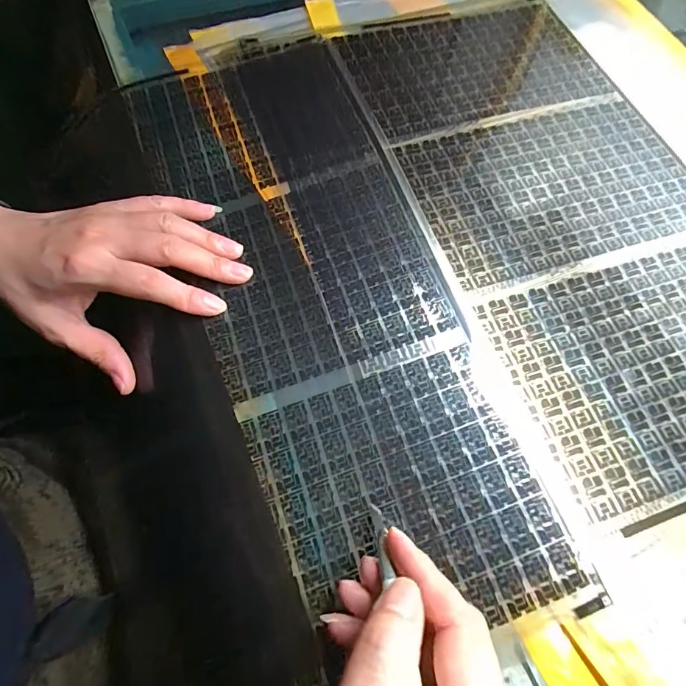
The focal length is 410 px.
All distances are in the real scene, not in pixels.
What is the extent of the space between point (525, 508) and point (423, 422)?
2.58 inches

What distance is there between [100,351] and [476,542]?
24.0 cm

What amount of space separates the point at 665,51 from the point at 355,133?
37.4 cm

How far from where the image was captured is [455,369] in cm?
24.9

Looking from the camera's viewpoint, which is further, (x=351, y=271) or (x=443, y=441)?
(x=351, y=271)

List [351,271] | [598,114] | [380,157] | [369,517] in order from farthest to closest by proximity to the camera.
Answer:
[598,114]
[380,157]
[351,271]
[369,517]

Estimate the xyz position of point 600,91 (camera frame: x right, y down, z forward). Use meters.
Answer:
(0.226, -0.222, 0.349)

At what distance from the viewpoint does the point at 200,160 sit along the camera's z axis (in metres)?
0.299

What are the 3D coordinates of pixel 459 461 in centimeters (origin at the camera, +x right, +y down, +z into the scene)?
(6.2, 6.3, 23.5)

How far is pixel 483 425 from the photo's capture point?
240mm

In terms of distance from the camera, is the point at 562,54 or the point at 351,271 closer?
the point at 351,271

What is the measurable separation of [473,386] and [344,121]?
0.718ft

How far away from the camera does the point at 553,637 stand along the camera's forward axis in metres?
0.213

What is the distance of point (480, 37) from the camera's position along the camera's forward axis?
1.181ft

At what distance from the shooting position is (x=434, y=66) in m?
0.346

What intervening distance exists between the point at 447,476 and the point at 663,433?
0.129 m

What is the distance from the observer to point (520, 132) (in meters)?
0.322

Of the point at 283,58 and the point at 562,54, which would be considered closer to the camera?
the point at 283,58

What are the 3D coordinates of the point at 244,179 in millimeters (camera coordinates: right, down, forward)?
(-74, -122, 292)

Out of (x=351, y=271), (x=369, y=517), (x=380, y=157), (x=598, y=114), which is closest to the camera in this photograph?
(x=369, y=517)

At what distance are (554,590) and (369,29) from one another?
0.445m

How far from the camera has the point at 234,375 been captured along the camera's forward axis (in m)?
0.244

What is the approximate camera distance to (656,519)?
0.234 metres
